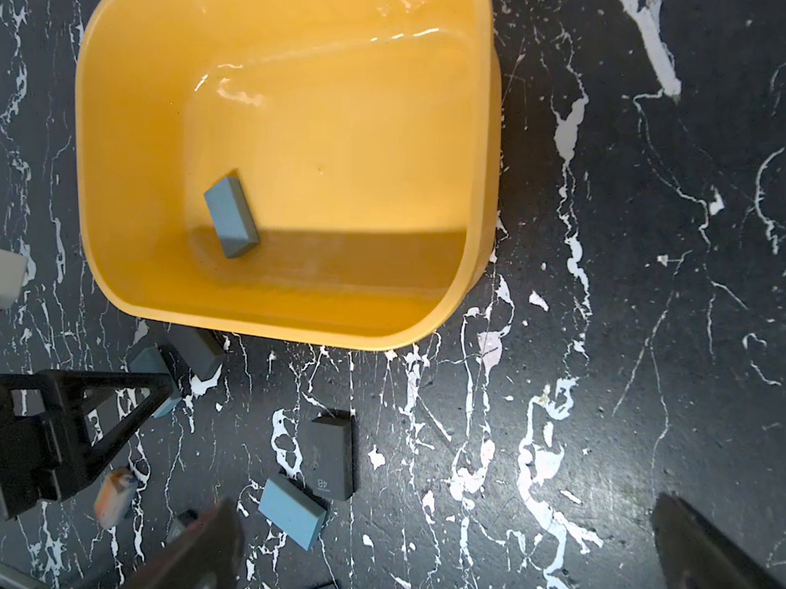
(1) Determine the vertical component, in the gripper camera image, of the dark grey rectangular rubber eraser at (225,196)'s offset from the gripper's pointing line.
Solution: Up by 0.5 inches
(2) What's the left-right separation from the fingertips to the dark grey rectangular rubber eraser at (225,196)?
Solution: Left by 5.8 inches
(3) How big is the sideways gap from the hand to the blue eraser at (288,506), and which way?
Solution: Left by 4.2 inches
(4) How far off is the dark grey rectangular rubber eraser at (225,196) from whoever took this picture?
Solution: About 10.6 inches
(5) In gripper-forward terms, how far away is the blue eraser at (288,506) from the tips?
Solution: About 4.6 inches
